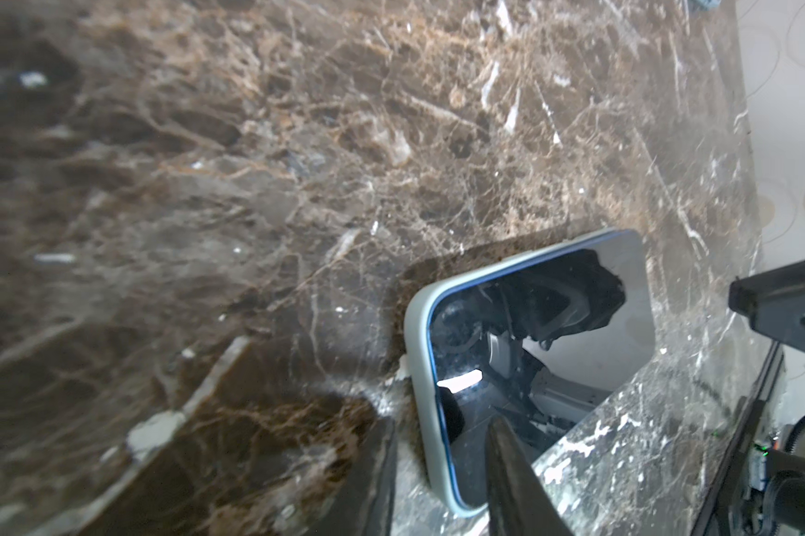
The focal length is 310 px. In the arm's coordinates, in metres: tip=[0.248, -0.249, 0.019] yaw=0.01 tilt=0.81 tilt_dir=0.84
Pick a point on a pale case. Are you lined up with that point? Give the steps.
Pale case: pixel (417, 366)
Spot straight below the gripper: (432, 435)
Gap right in the picture: about -0.005 m
Gap up in the picture: about 0.020 m
Picture right, in the arm's axes = (cos(yaw), sin(yaw)) = (cos(0.01), sin(0.01)) = (1.000, 0.010)
Picture up, in the arm's axes = (-sin(yaw), cos(yaw)) = (-0.010, 1.000)
Move = gap right * picture right + gap up * picture up = -0.005 * (1.000, 0.010) + 0.020 * (-0.010, 1.000) = (-0.005, 0.020) m
New position = tip + move = (0.248, -0.249) + (-0.005, 0.020) = (0.243, -0.229) m
Length of the move = sqrt((-0.005)^2 + 0.020^2) = 0.021 m
Lined up (within 0.02 m)? 0.021 >= 0.02, so no
